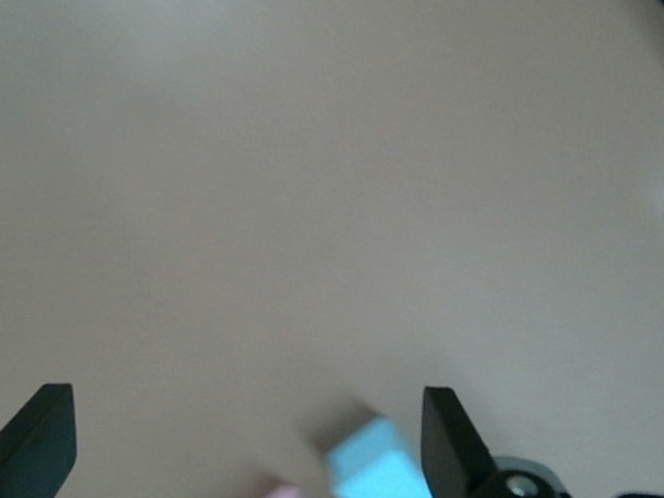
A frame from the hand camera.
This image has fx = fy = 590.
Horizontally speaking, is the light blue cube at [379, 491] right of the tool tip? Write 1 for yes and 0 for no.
1
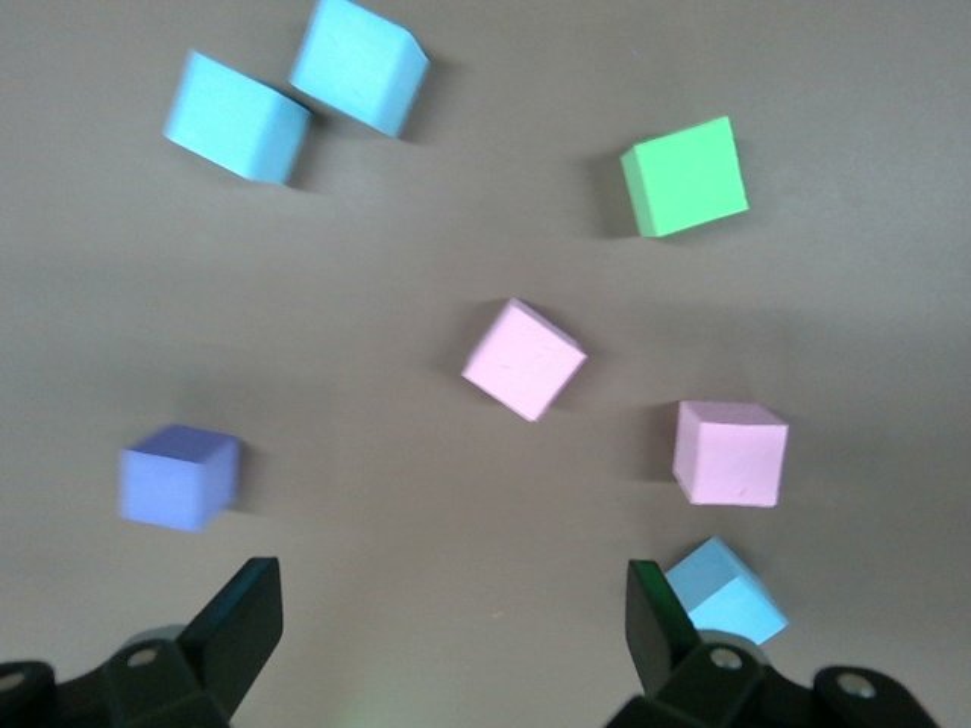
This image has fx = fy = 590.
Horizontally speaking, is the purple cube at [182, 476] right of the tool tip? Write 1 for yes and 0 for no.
0
